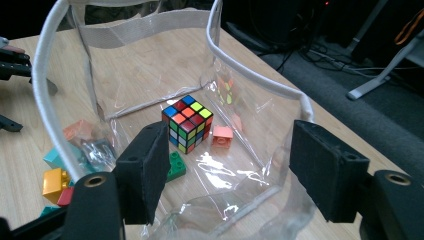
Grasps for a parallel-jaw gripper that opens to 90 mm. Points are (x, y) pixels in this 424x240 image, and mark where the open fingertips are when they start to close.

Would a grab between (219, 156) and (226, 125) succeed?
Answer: Yes

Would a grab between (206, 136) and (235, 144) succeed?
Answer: No

